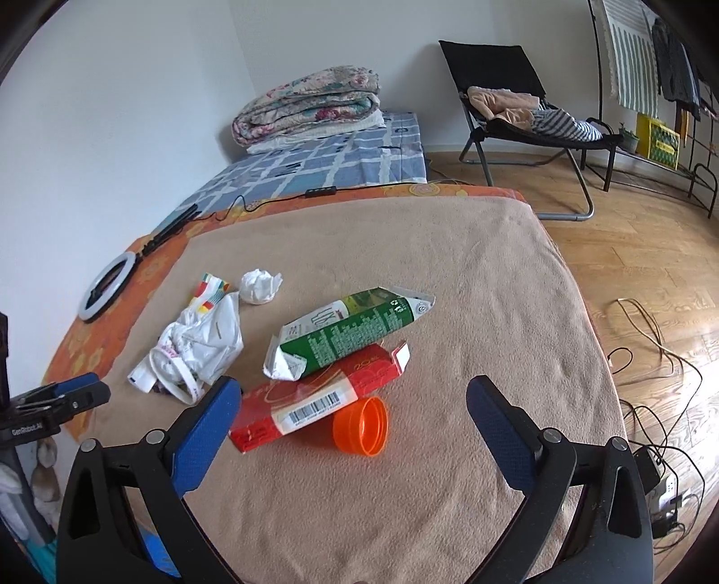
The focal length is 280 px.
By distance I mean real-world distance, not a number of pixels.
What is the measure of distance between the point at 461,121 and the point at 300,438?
5.846 ft

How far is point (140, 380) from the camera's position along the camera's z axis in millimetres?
243

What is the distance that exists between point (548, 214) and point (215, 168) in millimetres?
1550

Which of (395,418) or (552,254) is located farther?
(552,254)

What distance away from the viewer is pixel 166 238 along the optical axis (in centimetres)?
62.3

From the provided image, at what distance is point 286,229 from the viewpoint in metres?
0.455

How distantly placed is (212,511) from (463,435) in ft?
0.759

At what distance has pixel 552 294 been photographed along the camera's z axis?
0.874ft

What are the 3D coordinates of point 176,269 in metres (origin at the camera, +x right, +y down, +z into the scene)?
(-0.353, -0.058, 0.469)

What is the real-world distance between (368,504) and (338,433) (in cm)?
6.6

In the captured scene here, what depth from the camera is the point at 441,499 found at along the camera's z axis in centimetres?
15.8

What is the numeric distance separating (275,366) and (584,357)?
0.958ft

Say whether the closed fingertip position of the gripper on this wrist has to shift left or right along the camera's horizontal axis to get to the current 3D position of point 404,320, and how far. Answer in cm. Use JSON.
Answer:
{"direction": "right", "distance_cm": 3.9}

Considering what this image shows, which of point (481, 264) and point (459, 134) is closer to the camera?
point (481, 264)

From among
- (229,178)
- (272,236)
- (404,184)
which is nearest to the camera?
(272,236)

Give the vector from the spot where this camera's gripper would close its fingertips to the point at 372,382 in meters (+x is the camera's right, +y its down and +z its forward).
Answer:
(0.012, 0.022, 0.059)

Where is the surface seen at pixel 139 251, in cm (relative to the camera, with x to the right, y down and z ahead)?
(-64.9, -14.2, 64.6)

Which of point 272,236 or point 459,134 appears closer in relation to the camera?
point 272,236

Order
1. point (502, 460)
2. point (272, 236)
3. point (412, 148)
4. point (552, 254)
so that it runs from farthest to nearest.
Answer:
1. point (412, 148)
2. point (272, 236)
3. point (552, 254)
4. point (502, 460)

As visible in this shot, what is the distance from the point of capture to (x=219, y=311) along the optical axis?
0.883ft

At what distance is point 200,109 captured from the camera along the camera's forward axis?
0.983m

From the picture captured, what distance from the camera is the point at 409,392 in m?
0.227

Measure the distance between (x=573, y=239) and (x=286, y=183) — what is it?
1.013 m

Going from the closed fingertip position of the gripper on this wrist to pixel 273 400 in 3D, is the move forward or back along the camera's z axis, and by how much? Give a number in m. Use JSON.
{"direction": "forward", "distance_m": 0.066}

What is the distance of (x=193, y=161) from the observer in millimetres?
1016

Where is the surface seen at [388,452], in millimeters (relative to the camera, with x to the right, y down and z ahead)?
(28, 121, 193)

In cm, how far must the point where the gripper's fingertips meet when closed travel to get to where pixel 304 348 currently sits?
8.8
